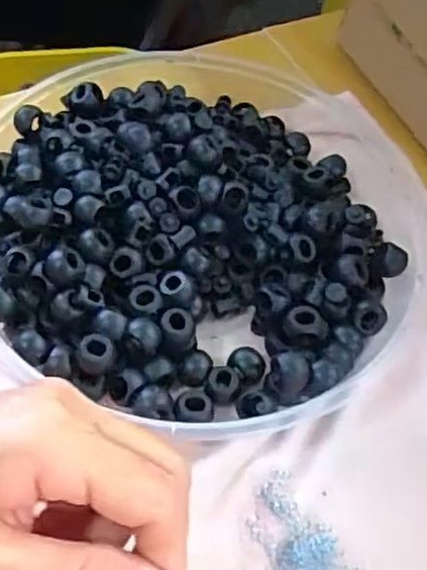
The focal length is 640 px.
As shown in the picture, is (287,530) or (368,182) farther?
(368,182)

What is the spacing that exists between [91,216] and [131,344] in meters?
0.067

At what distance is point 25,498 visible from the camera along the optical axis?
0.193 metres

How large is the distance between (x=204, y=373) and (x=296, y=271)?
0.073 meters

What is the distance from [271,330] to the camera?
12.37 inches

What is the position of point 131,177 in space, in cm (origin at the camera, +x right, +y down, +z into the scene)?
(-4.2, -5.5, 32.5)

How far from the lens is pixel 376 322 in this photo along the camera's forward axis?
12.50 inches

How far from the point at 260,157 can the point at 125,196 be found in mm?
88

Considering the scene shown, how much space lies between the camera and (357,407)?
0.308 meters

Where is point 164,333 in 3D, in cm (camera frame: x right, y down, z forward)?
(-2.3, 2.1, 29.3)

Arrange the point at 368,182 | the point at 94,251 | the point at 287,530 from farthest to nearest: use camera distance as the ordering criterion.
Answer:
1. the point at 368,182
2. the point at 94,251
3. the point at 287,530

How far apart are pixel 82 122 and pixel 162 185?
63 mm

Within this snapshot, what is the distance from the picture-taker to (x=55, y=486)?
0.633 feet

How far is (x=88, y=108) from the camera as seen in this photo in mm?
351

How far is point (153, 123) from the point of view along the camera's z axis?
1.117 ft

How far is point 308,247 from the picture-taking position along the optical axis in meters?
0.331

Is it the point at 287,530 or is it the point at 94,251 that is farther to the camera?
the point at 94,251

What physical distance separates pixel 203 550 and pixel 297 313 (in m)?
0.111

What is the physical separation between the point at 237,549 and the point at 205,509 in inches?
0.77

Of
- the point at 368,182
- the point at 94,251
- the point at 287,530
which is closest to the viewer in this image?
the point at 287,530

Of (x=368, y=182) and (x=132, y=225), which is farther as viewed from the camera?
(x=368, y=182)

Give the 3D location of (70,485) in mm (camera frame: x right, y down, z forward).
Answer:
(-44, 60, 194)

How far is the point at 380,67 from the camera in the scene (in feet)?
1.481
